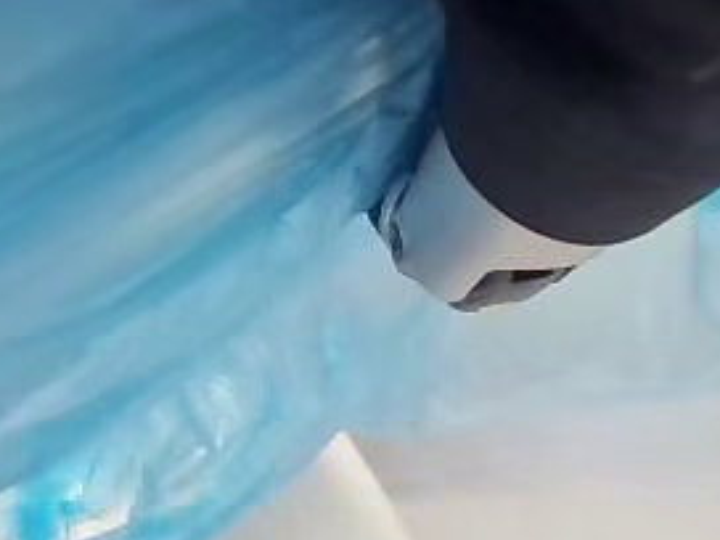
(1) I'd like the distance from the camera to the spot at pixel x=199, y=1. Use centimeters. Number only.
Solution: 8.7
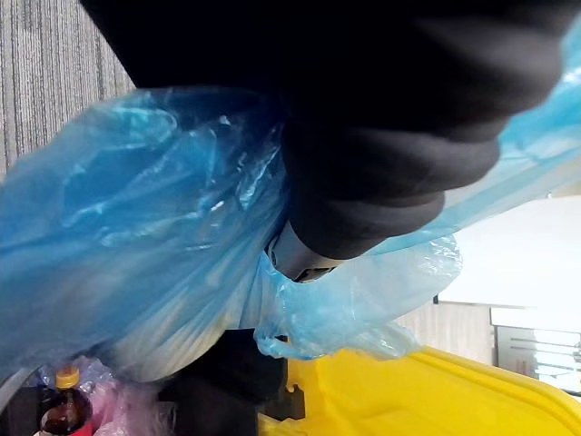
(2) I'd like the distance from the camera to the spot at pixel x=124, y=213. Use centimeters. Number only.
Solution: 9.1
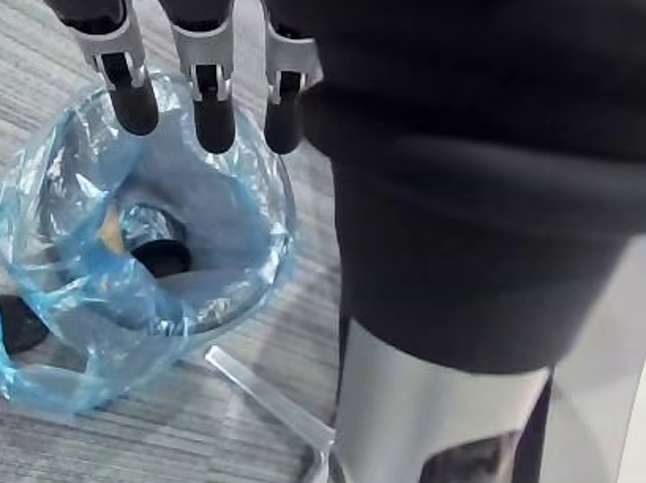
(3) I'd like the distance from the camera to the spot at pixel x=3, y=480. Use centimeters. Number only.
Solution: 52.3
